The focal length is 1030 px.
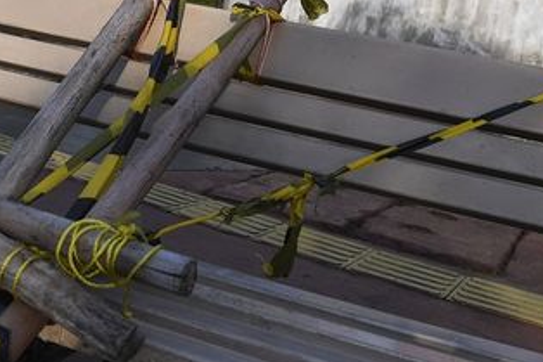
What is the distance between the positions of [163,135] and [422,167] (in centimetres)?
60

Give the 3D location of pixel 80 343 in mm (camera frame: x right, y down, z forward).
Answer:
(-300, 255, 1626)

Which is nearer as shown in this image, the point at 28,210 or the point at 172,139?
the point at 28,210

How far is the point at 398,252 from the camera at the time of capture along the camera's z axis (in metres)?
4.54

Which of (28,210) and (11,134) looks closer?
(28,210)

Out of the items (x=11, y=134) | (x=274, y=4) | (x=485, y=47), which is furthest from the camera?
(x=485, y=47)

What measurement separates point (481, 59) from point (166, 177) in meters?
2.84

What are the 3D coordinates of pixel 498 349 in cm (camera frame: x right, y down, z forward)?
(43, 32, 206)

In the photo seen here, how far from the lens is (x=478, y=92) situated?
2324 millimetres

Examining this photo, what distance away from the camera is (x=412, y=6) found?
350 inches

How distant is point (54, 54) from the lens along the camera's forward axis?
2.66 m

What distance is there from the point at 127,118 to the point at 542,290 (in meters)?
2.68

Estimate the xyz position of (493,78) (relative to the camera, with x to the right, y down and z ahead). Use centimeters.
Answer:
(48, -23, 232)

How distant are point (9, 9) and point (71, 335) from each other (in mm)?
1350

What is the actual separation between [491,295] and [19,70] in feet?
7.13

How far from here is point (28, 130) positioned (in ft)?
6.75

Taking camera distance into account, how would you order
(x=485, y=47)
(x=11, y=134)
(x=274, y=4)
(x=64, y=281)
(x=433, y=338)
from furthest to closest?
(x=485, y=47) > (x=11, y=134) > (x=274, y=4) > (x=433, y=338) > (x=64, y=281)

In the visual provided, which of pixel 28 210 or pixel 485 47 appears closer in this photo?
pixel 28 210

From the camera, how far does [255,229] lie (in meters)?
4.46

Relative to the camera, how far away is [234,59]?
2350 millimetres

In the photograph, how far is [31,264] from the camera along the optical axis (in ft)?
5.24

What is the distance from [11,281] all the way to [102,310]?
0.15 m

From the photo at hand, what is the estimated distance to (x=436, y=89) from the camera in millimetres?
2353
